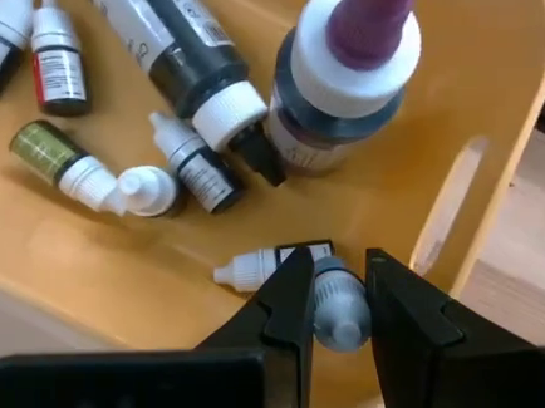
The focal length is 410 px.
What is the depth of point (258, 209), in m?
0.175
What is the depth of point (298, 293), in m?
0.078
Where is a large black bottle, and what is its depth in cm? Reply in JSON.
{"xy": [180, 47], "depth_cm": 14.4}
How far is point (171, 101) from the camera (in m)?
0.152
